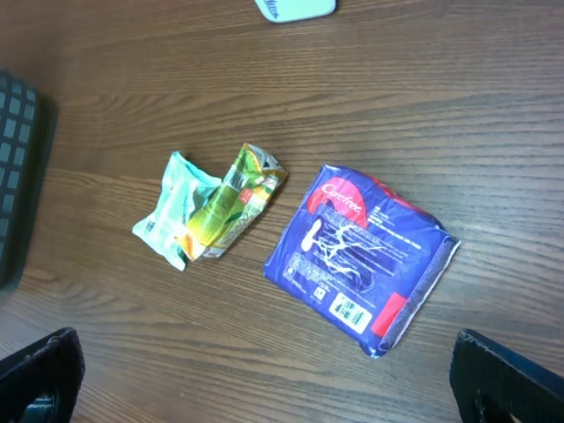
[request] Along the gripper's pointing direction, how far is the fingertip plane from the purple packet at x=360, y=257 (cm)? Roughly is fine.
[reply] about 20 centimeters
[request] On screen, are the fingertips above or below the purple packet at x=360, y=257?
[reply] below
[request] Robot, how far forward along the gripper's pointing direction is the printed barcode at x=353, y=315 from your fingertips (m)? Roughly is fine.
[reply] about 0.18 meters
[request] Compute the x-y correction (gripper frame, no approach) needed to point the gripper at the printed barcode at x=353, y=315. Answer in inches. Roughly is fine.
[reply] right: 3 inches, down: 5 inches
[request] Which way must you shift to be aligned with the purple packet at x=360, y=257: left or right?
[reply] right
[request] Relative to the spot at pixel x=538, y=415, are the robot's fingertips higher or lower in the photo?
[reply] higher
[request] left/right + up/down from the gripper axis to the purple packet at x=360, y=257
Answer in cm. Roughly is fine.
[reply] right: 8 centimeters, down: 10 centimeters
